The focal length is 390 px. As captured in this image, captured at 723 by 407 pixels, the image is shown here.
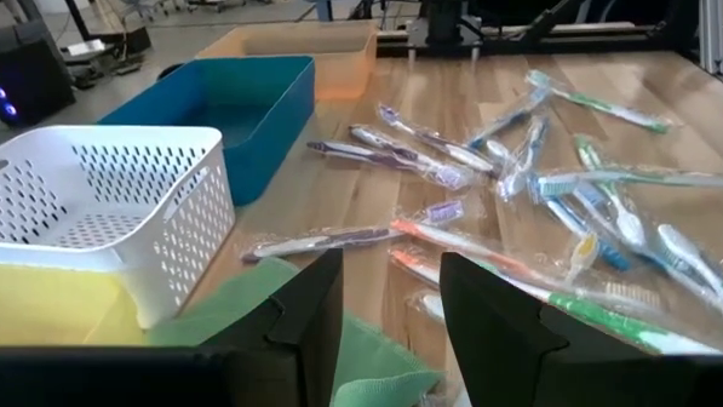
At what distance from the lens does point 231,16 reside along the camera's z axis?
483.7 centimetres

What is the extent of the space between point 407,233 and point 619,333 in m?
0.159

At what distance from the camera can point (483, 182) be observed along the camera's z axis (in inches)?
15.03

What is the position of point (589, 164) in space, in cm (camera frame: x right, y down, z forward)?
(22.3, -3.9, 38.5)

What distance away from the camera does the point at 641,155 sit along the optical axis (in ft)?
1.310

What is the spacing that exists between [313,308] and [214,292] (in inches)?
9.72

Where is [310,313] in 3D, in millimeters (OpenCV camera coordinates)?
(-9, 19, 69)

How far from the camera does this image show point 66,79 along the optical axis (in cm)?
300.8

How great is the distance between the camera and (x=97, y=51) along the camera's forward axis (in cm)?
340.2

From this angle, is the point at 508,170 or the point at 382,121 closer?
the point at 508,170

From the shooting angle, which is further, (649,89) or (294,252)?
(649,89)

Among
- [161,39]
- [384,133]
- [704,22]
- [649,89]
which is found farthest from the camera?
[161,39]

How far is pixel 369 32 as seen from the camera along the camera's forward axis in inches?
26.57

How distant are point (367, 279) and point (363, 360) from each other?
0.067m

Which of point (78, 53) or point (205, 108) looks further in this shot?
point (78, 53)

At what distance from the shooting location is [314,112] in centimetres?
54.8

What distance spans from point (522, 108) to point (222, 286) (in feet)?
1.360

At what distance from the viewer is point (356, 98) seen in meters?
0.573

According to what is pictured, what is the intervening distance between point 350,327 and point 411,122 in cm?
30.8

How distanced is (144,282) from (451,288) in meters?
0.213

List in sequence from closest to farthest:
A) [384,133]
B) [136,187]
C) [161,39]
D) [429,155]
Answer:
[136,187] < [429,155] < [384,133] < [161,39]

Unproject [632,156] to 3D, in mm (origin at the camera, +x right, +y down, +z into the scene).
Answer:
(275, -47, 398)

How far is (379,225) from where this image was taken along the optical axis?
13.44 inches
